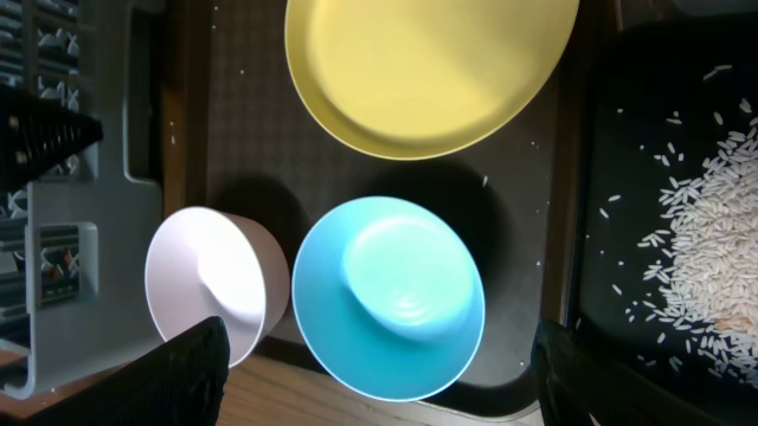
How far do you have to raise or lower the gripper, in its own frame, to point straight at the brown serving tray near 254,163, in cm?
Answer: down 2.3cm
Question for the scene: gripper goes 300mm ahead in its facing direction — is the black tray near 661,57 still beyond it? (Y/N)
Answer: N
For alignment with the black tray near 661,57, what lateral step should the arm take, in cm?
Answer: right 15.3cm
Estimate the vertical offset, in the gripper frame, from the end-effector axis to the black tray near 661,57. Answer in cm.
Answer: up 6.2cm
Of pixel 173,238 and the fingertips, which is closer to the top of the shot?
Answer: pixel 173,238
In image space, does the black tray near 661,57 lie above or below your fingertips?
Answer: above
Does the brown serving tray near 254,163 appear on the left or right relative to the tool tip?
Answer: left
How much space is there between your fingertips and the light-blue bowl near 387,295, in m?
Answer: 0.176m
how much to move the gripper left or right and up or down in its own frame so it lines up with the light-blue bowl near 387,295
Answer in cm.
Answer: right 0.8cm / down 9.4cm
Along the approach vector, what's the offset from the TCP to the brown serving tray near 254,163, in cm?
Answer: 22.7cm
